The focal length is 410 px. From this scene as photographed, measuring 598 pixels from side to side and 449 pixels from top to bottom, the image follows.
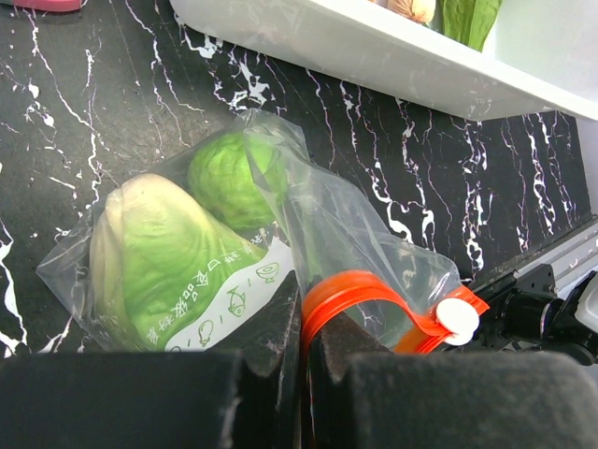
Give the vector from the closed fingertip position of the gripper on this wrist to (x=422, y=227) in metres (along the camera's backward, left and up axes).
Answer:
(-0.304, -0.138, 0.016)

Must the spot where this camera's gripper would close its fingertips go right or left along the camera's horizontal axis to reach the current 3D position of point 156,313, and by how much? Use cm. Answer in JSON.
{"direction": "left", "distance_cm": 8.6}

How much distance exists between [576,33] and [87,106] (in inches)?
18.55

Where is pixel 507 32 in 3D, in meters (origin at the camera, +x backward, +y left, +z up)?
(-0.473, -0.250, 0.230)

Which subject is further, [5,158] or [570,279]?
[570,279]

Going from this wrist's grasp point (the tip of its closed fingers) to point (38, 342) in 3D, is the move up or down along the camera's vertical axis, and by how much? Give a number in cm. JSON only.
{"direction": "down", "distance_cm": 6.4}

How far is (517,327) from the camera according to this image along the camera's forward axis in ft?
1.589

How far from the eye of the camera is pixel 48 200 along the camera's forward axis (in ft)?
0.956

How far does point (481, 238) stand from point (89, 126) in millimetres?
441

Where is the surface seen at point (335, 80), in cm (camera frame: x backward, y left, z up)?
(-39.9, -3.7, 14.2)

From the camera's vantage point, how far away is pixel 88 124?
0.992 ft

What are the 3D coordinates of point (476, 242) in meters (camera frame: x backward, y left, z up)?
(-0.494, -0.220, -0.023)

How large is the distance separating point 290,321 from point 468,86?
12.08 inches

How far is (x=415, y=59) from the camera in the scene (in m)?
0.290

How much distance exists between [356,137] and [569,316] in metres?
0.293

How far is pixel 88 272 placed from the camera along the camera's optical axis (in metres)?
0.298

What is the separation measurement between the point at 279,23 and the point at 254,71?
0.270 ft

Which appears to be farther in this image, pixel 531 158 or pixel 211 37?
pixel 531 158

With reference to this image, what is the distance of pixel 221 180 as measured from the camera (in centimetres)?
28.6

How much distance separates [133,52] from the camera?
1.035 feet

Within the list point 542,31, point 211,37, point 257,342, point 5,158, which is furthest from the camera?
point 542,31

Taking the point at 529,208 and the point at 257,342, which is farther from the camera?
the point at 529,208

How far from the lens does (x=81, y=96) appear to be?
0.984ft

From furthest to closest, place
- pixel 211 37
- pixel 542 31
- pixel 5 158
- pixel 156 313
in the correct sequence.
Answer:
pixel 542 31 → pixel 211 37 → pixel 5 158 → pixel 156 313

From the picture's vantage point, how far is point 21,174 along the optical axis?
0.932ft

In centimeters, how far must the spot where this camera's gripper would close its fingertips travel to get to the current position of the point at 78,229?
22.3

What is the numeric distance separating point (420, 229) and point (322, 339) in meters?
0.390
